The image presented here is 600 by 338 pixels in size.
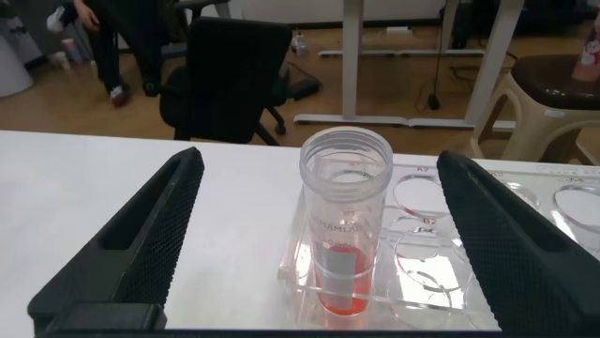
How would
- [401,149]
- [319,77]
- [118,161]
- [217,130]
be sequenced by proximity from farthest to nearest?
[319,77], [401,149], [217,130], [118,161]

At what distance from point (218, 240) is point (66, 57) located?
131.08 inches

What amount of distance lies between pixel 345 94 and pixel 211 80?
863 mm

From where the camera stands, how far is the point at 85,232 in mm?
244

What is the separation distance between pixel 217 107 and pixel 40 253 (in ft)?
2.073

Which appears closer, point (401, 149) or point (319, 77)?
point (401, 149)

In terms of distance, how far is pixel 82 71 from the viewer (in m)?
2.565

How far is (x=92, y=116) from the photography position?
76.16 inches

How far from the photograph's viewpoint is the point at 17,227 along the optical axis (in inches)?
10.06

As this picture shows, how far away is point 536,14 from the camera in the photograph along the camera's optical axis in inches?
86.28

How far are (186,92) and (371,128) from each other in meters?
1.019

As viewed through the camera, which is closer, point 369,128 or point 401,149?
point 401,149

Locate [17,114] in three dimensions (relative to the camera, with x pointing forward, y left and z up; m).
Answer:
(2.071, 1.929, 0.403)

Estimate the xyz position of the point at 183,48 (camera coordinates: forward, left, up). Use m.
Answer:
(0.730, 0.276, 0.300)

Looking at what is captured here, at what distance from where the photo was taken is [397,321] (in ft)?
0.559

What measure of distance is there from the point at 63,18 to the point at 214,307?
225.1 centimetres

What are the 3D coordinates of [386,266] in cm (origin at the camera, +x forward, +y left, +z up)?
(18.9, -5.5, -5.8)

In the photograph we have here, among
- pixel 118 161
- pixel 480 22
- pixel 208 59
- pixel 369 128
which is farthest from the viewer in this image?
pixel 480 22

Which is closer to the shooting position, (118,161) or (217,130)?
(118,161)

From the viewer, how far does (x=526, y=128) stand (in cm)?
86.2

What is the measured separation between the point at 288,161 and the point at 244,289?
12.9cm

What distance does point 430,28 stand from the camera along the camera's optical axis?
8.513 ft

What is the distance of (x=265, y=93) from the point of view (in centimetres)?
83.2
